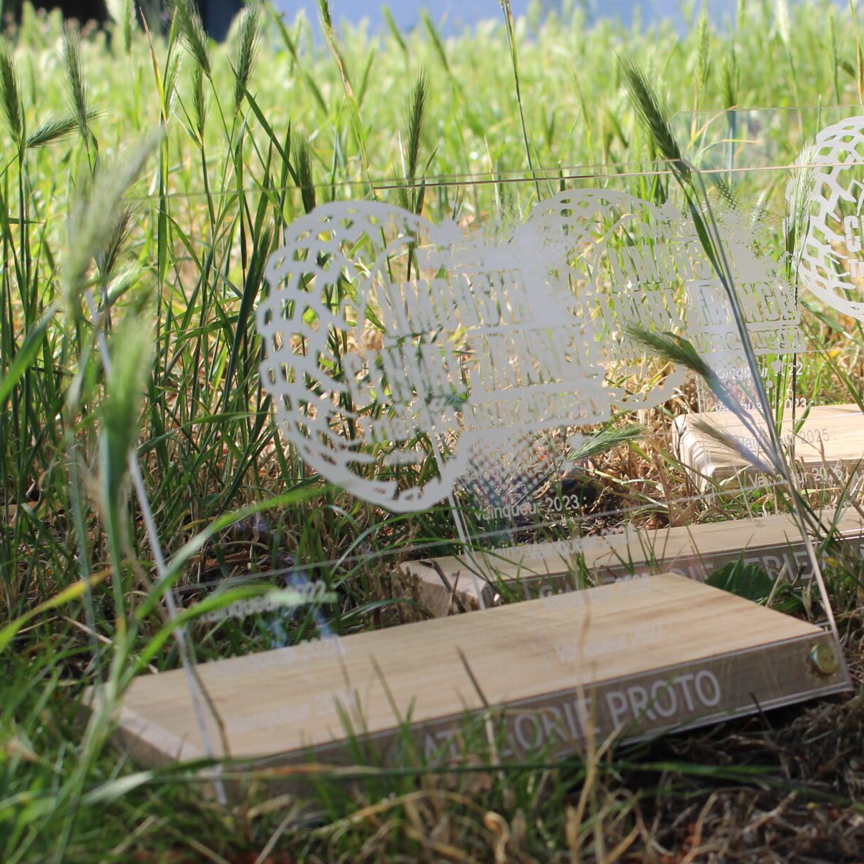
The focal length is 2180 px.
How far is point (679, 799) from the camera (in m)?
0.541
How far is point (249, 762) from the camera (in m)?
0.493
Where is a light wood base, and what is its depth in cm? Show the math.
Pixel: (492, 680)
Endpoints: (119, 729), (838, 647)
Apparent size = sqrt((838 - 119)**2 + (729 - 647)**2) = 724 px
Actual size ~ 18.2 cm
Distance from the camera = focal length * actual size / apparent size = 2180 * 18.2 / 724 = 54.8 cm
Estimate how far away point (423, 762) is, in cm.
50.3
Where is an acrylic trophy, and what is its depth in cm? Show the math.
Pixel: (494, 497)
Endpoints: (362, 761), (654, 179)
Apparent size = sqrt((654 - 362)**2 + (761 - 179)**2) = 651 px
Actual size ~ 18.6 cm
Distance from the camera = focal length * actual size / apparent size = 2180 * 18.6 / 651 = 62.3 cm
